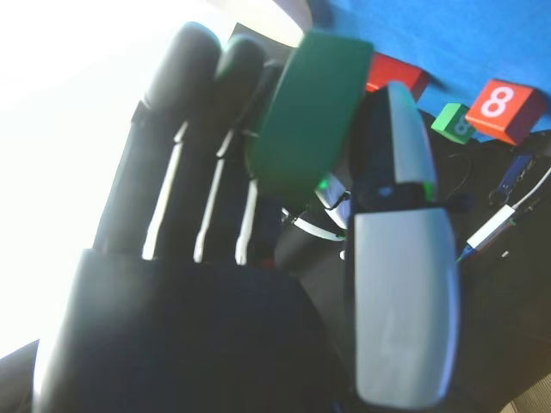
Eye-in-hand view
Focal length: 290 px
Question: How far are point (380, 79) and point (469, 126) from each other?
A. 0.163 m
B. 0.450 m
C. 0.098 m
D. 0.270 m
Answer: C.

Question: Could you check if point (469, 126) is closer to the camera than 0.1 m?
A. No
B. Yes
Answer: A.

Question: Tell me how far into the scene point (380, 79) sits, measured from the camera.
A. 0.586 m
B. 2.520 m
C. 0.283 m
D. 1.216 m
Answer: C.

